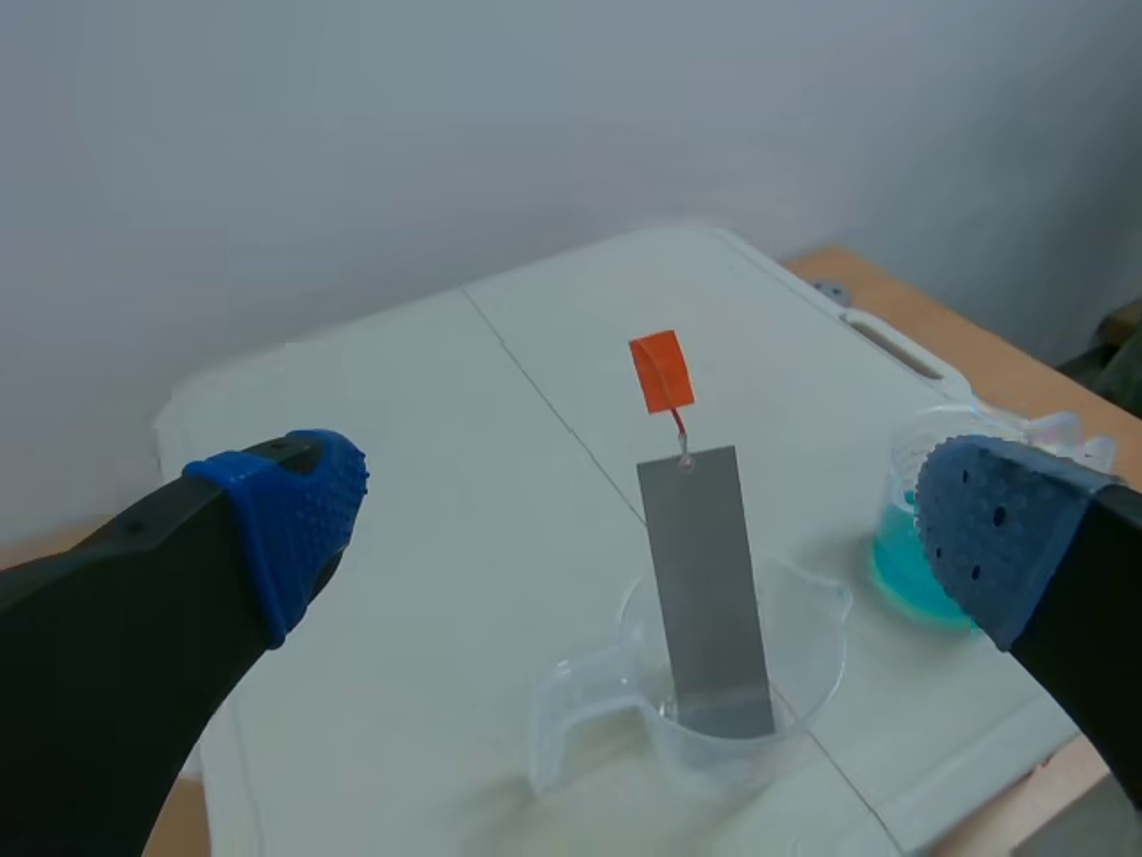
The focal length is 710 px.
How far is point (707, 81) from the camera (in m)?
0.67
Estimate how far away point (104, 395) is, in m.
0.62
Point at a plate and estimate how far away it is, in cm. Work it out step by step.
Position in the image: (703, 590)
Edges: (660, 605), (755, 590)
Apparent size = sqrt((755 - 660)**2 + (605 - 590)**2) = 96 px
Physical size ~ 4.5 cm
Depth = focal length * physical size / apparent size = 710 * 4.5 / 96 = 33.3 cm
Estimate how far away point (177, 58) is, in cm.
49.1
